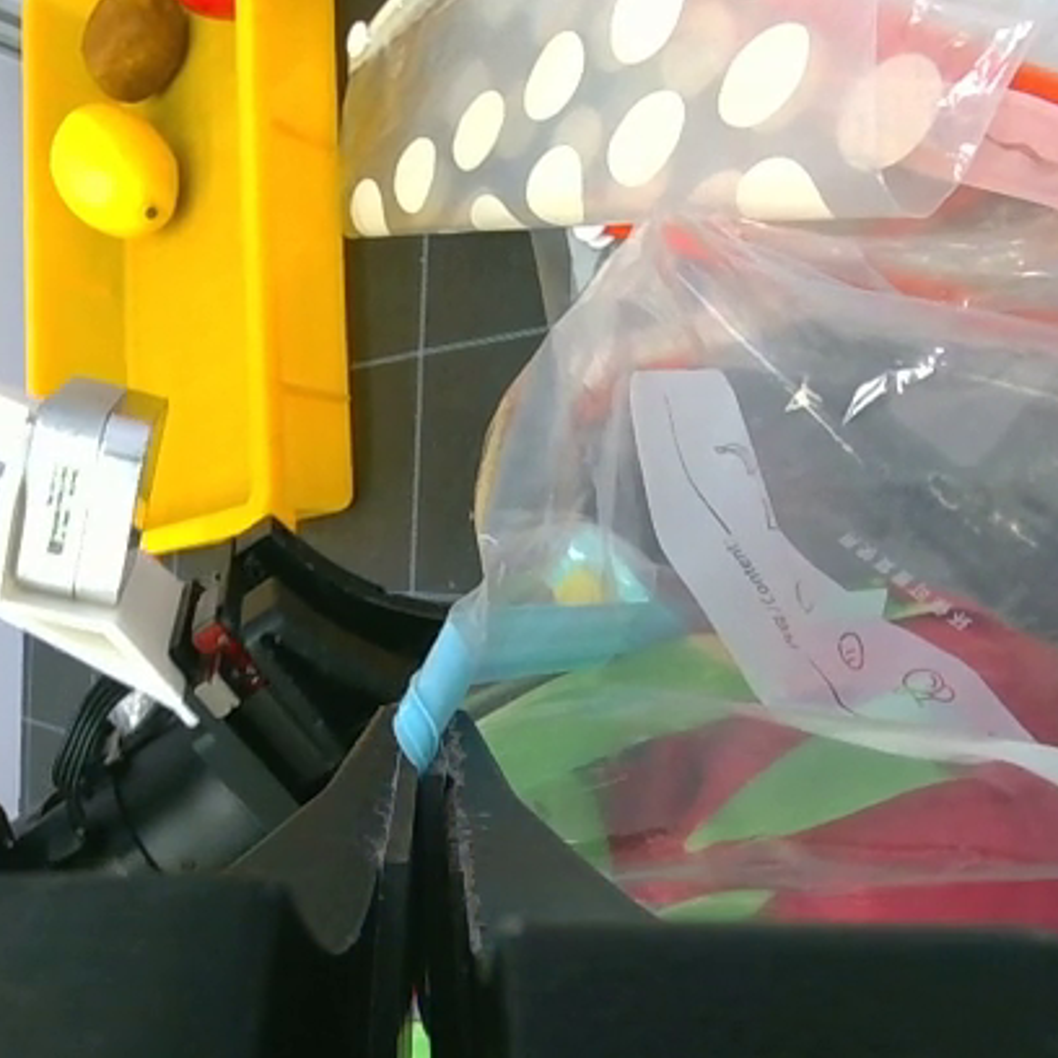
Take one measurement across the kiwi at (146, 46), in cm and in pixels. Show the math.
True size ≈ 5.9 cm
Edges: (84, 46), (185, 46)
Apparent size = 185 − 84 = 101 px
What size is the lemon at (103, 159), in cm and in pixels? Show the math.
True size ≈ 7.7 cm
Edges: (64, 119), (166, 222)
Apparent size = √((166 − 64)² + (222 − 119)²) = 145 px
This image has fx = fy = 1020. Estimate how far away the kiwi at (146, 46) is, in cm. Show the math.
Depth = focal length × true size ÷ apparent size = 1020 × 5.9 ÷ 101 = 59.6 cm
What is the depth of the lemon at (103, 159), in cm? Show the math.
Depth = focal length × true size ÷ apparent size = 1020 × 7.7 ÷ 145 = 54.2 cm
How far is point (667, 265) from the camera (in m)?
0.306
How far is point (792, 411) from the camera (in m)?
0.289
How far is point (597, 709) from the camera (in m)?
0.167
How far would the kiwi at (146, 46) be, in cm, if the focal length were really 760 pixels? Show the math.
Depth = focal length × true size ÷ apparent size = 760 × 5.9 ÷ 101 = 44.4 cm
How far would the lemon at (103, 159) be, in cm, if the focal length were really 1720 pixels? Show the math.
Depth = focal length × true size ÷ apparent size = 1720 × 7.7 ÷ 145 = 91.3 cm
